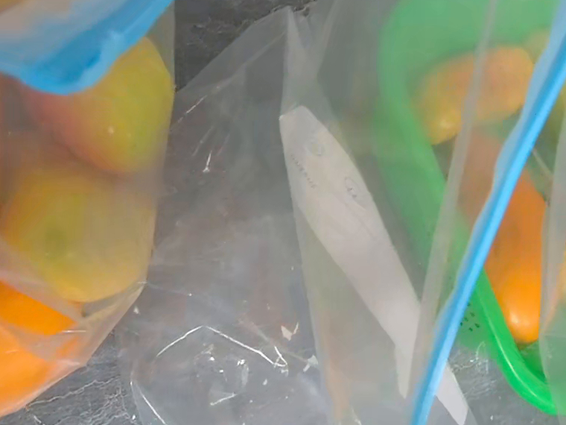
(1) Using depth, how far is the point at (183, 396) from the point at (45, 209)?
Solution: 0.139 metres
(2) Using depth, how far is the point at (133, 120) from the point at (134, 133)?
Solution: 0.005 metres
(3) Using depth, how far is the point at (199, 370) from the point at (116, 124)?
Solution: 0.150 metres
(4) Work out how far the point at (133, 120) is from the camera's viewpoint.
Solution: 0.217 metres
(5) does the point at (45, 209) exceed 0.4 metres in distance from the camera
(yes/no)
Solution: no
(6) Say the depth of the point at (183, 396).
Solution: 0.301 metres
